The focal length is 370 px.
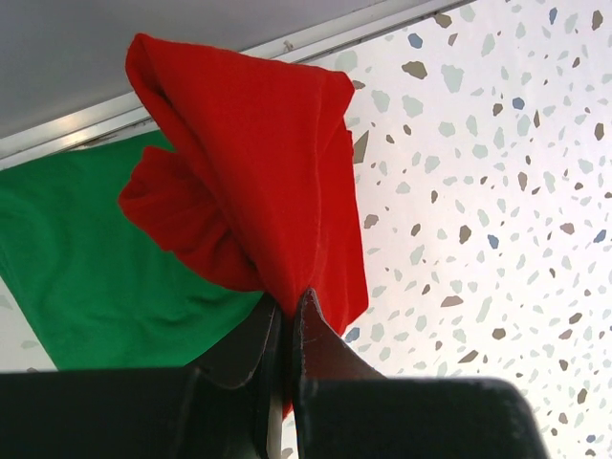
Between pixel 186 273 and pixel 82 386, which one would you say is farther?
pixel 186 273

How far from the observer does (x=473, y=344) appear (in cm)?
41.6

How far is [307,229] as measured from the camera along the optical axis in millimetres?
149

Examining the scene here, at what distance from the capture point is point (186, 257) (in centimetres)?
15.7

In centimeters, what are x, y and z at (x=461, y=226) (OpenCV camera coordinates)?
(15.5, -0.7, 38.7)

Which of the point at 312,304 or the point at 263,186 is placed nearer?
the point at 312,304

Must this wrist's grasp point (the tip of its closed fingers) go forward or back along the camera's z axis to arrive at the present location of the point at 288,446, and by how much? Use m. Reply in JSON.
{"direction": "back", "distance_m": 0.089}

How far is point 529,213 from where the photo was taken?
1.339 feet

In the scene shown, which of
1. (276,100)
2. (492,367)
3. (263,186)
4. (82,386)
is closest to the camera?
(82,386)

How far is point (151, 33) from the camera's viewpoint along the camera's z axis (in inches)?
11.51

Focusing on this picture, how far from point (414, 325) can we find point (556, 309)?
0.190m

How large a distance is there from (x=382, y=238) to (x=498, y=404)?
13.31 inches

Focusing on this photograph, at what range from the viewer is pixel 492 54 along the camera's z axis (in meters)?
0.366

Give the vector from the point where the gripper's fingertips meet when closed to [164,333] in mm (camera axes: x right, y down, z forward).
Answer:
(-109, 55, 146)

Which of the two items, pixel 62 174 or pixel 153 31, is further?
pixel 153 31

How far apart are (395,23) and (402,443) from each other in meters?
0.377

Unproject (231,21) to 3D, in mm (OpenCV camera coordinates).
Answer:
(-66, -174, 304)

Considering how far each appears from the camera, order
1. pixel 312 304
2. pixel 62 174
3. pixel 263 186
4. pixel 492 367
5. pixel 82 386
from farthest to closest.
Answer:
pixel 492 367, pixel 62 174, pixel 263 186, pixel 312 304, pixel 82 386

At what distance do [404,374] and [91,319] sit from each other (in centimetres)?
30.5

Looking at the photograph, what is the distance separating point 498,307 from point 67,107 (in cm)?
45.7

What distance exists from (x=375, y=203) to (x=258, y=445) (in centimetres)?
31.1

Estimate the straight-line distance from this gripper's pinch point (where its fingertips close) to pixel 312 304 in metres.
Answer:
0.029

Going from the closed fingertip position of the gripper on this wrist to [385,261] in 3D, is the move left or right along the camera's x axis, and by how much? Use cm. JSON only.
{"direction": "right", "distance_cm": 8.1}

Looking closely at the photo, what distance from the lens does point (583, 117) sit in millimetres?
407

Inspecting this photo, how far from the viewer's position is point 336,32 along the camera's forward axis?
32.4 centimetres

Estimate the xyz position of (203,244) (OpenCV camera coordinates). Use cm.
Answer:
(-4.6, 0.5, 15.7)

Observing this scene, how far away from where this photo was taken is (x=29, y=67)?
27.3 centimetres
